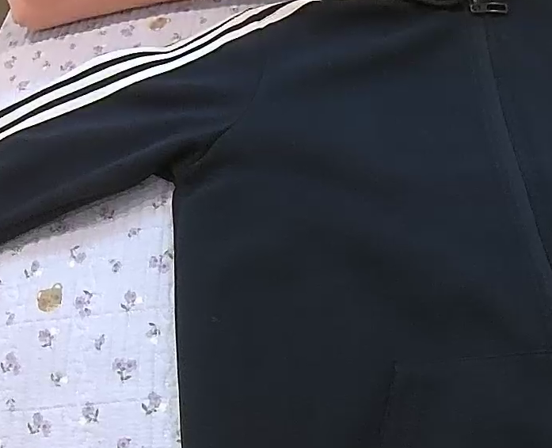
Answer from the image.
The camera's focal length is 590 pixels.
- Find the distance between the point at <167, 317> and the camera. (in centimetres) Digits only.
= 40.5
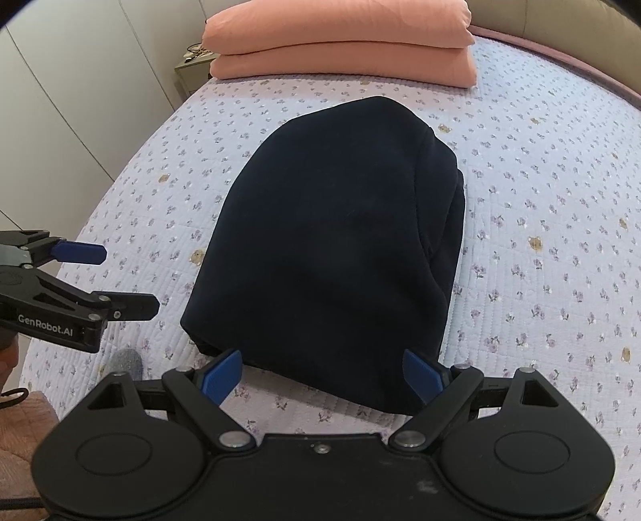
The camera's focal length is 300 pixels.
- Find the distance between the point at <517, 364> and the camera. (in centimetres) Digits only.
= 23.2
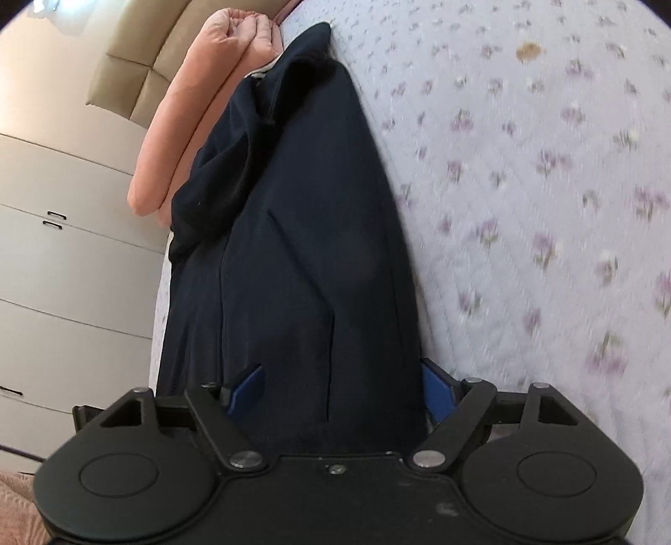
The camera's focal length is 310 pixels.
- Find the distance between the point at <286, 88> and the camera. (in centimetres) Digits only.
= 29.6
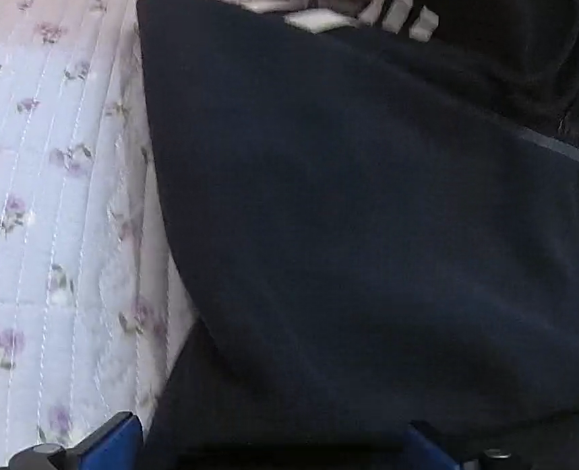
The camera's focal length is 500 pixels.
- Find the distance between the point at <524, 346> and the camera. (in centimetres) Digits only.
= 21.1
